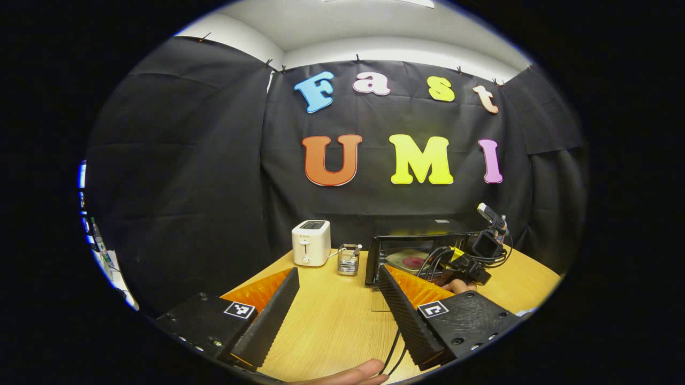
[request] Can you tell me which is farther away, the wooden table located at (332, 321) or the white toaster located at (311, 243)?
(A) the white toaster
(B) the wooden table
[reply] A
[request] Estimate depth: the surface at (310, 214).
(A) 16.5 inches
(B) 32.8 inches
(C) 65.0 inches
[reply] B
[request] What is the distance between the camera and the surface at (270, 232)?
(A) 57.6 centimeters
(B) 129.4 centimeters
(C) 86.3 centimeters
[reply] C
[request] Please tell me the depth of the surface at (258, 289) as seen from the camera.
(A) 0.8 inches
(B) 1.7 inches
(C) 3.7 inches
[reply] C
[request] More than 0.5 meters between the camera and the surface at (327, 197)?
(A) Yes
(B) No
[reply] A
